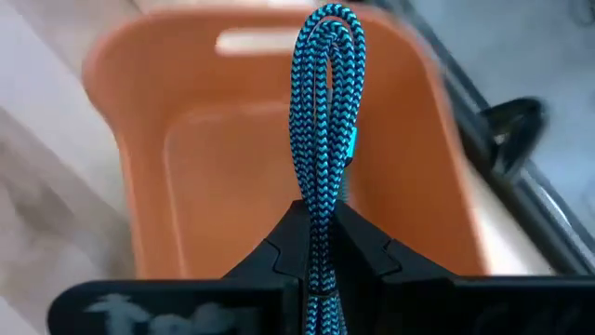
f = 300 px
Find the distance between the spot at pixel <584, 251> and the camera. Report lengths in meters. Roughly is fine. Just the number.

0.25

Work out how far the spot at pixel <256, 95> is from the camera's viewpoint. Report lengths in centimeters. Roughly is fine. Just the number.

18

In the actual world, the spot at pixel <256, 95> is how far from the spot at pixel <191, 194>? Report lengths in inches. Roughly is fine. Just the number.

3

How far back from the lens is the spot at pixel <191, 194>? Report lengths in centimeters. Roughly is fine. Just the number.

17

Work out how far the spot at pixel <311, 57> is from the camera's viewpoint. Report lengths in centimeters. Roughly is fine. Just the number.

9

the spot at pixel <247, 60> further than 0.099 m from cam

Yes.

